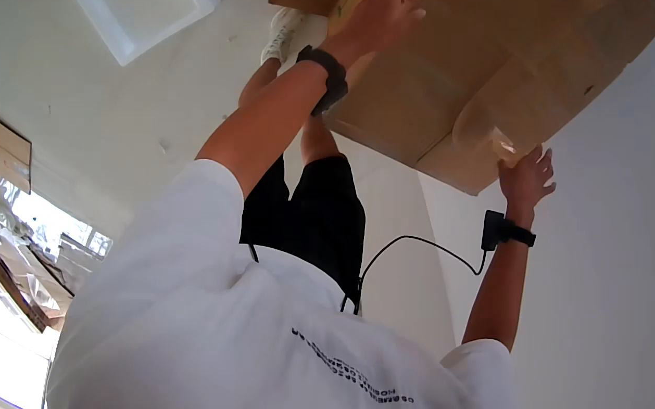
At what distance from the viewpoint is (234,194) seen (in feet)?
0.950

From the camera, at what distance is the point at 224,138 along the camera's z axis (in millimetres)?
326

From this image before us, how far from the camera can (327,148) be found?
878 millimetres

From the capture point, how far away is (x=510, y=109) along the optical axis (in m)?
0.574

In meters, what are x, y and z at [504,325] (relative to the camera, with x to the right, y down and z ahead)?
(0.263, 0.185, 0.401)

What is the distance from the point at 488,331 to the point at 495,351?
66mm

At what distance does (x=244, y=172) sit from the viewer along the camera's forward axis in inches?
13.52

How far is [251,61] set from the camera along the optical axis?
103.8 cm

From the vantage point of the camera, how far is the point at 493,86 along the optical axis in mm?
528

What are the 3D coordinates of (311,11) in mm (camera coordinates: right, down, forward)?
(-49, -599, 869)

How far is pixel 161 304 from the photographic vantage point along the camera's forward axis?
0.567 ft

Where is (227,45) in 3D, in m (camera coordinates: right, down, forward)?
(-0.357, -0.565, 1.008)

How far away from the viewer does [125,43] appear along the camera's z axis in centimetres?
87.7

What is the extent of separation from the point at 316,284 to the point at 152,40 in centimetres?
98.5
